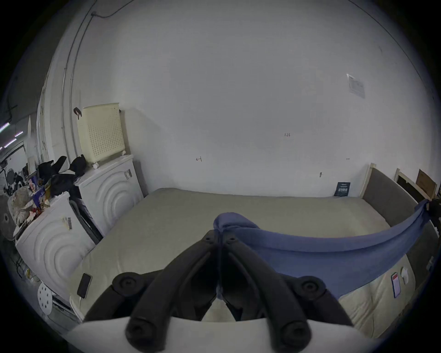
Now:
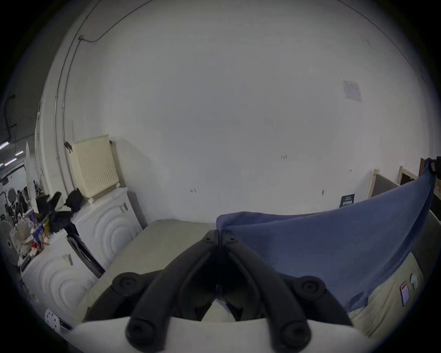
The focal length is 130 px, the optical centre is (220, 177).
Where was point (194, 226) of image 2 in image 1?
[197, 194]
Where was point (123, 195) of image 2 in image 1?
[129, 162]
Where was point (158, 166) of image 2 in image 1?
[166, 134]
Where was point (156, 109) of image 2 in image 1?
[170, 80]
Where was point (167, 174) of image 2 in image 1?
[174, 141]
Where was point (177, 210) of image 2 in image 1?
[181, 178]
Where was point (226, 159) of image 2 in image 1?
[234, 131]
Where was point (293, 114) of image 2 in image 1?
[299, 97]
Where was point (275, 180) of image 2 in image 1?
[277, 155]
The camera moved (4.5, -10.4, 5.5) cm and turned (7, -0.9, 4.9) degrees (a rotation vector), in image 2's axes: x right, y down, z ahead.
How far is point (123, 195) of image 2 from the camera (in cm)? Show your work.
Same point in image 1: (129, 162)
Lens distortion: too large to triangulate
Depth by eye ≈ 89.8 cm
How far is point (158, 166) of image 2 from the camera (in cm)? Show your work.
Same point in image 1: (166, 134)
Lens distortion: too large to triangulate
Depth by eye ≈ 93.7 cm
